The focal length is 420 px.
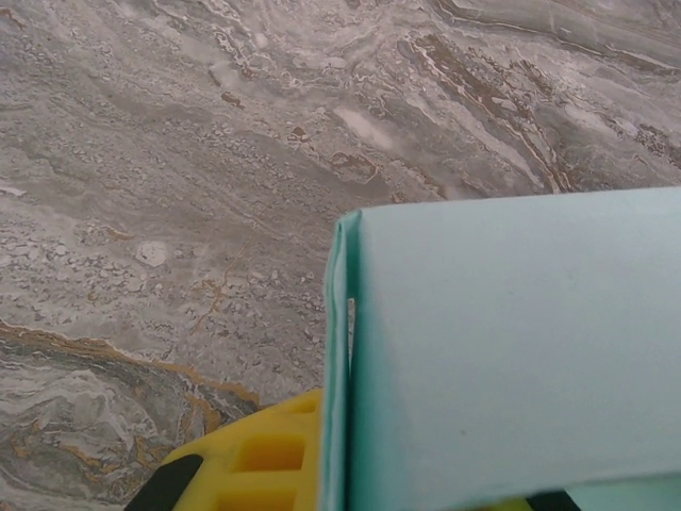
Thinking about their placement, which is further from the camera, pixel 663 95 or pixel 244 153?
pixel 663 95

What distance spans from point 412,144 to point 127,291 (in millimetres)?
145

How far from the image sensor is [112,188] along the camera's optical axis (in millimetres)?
158

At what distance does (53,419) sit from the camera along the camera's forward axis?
0.123 meters

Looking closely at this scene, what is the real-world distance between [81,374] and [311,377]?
7.3 cm

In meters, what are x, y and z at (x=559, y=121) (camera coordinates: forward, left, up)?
(0.253, -0.130, 0.082)

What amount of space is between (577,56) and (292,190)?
9.60 inches

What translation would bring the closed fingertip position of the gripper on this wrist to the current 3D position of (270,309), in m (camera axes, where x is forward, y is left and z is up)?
(0.062, 0.029, 0.015)

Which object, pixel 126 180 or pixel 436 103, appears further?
pixel 436 103

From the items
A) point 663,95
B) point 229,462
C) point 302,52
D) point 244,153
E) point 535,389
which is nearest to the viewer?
point 535,389

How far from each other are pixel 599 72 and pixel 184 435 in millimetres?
335

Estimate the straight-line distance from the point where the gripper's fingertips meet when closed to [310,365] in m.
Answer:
0.059

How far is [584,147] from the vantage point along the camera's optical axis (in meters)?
0.249

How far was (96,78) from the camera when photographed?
17.6 centimetres

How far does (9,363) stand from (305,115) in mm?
149

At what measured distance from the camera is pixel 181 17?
20.4cm

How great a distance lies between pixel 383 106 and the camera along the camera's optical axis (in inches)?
8.50

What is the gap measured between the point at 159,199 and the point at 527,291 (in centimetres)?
15.0

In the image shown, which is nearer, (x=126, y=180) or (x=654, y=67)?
(x=126, y=180)

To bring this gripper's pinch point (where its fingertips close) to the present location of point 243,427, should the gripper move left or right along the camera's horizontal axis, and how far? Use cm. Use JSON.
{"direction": "left", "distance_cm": 1.9}

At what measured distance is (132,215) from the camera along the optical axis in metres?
0.155

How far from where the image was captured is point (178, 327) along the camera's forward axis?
14.3cm

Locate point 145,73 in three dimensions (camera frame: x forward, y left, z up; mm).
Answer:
(184, 89, 81)

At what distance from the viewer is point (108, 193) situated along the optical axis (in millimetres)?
156

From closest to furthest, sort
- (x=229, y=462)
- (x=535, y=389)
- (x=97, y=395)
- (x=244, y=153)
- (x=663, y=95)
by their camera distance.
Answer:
(x=535, y=389) < (x=229, y=462) < (x=97, y=395) < (x=244, y=153) < (x=663, y=95)

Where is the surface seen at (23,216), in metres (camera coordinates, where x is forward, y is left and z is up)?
(0.145, 0.113, 0.014)

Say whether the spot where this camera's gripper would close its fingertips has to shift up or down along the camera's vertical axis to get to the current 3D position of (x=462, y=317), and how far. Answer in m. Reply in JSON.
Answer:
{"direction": "up", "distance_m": 0.028}
